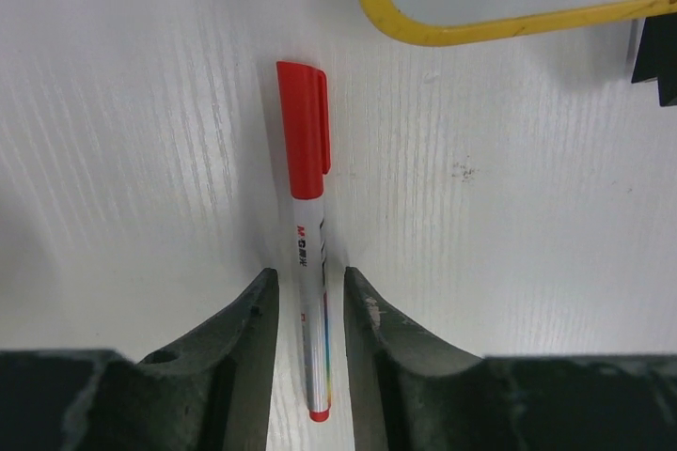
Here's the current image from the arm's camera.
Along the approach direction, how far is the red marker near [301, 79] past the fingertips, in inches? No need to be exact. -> About 1 in along the axis.
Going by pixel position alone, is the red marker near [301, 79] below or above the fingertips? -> The red marker near [301, 79] appears above the fingertips in the 2D image.
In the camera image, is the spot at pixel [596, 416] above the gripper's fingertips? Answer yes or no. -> No.
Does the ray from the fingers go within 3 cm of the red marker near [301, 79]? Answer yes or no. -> No
